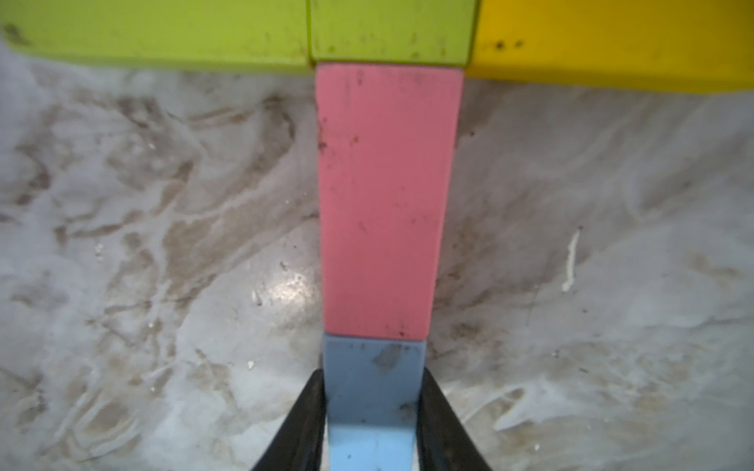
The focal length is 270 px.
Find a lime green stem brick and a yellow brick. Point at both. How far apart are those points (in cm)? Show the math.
Lime green stem brick: pixel (392, 32), depth ≈ 4.8 cm
Yellow brick: pixel (612, 40), depth ≈ 4.8 cm
Difference in the image plane ≈ 4.0 cm
Depth difference = 4.8 − 4.8 = 0.0 cm
Total distance = √(difference in the image plane² + depth difference²) = √(4.0² + 0.0²) = 4.0 cm
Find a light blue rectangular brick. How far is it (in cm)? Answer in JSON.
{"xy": [373, 411], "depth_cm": 8.1}
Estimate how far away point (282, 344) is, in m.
0.093
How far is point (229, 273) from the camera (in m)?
0.084
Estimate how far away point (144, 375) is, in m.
0.101
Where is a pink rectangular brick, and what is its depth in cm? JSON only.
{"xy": [383, 204], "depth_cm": 5.9}
